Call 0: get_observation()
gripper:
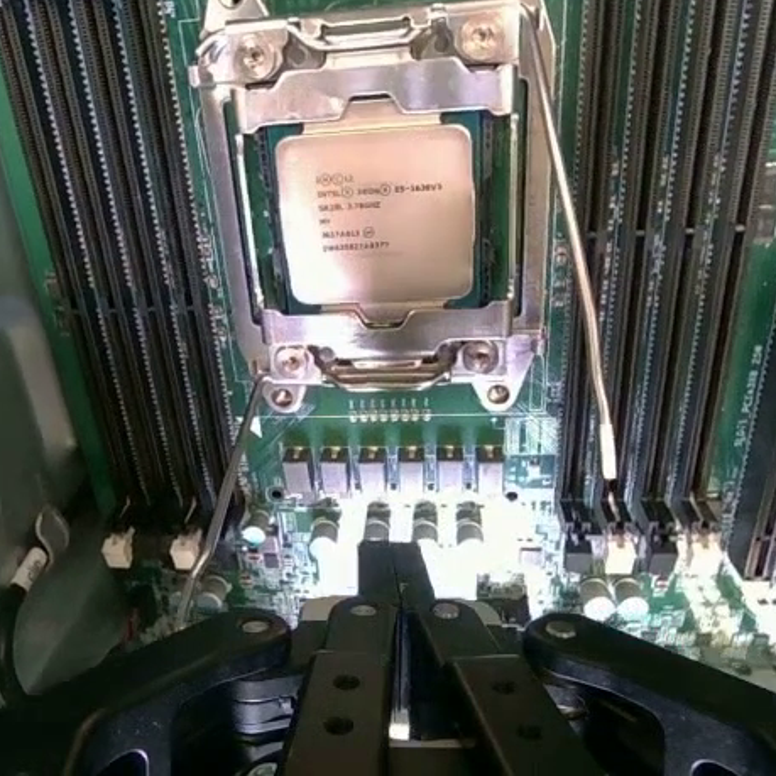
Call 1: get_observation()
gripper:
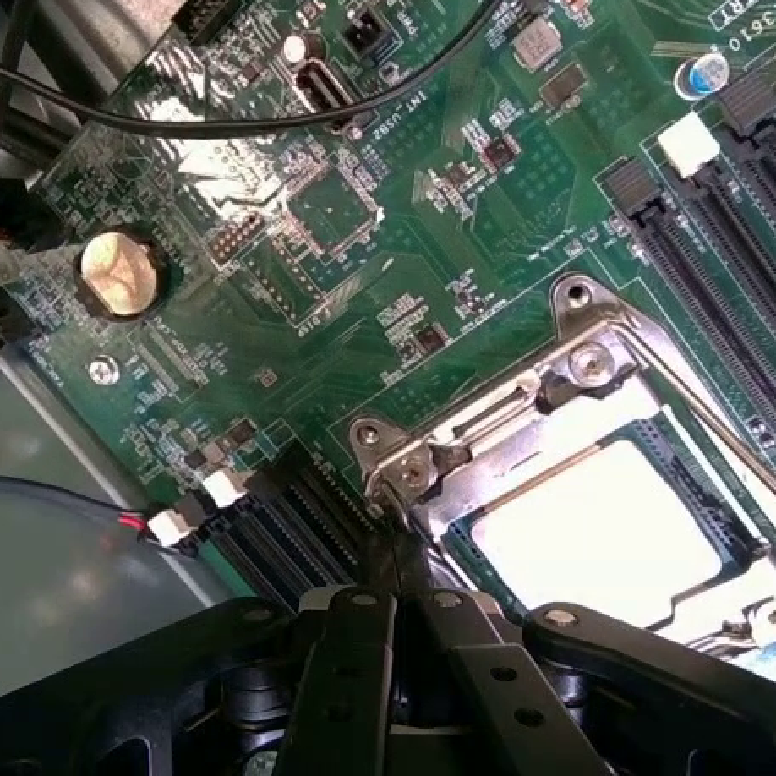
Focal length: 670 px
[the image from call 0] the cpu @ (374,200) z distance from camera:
0.146 meters
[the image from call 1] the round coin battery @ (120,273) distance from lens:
0.156 meters
